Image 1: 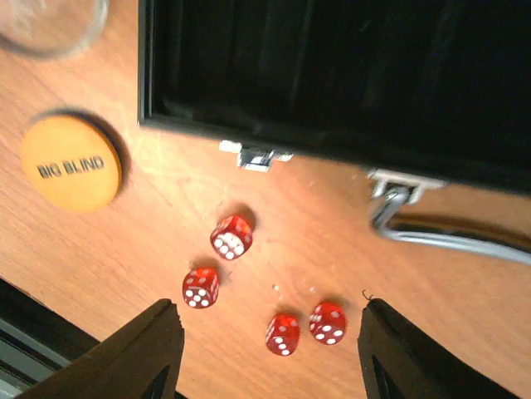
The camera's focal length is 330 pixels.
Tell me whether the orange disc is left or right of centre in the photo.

left

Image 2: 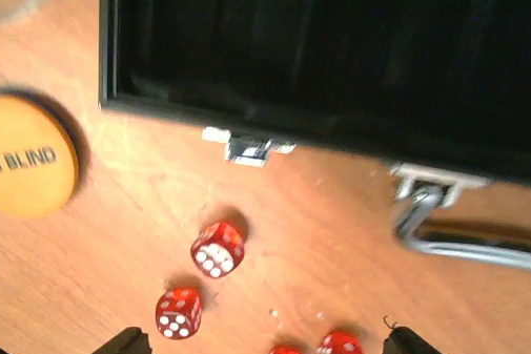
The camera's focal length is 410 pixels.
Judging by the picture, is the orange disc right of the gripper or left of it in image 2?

left

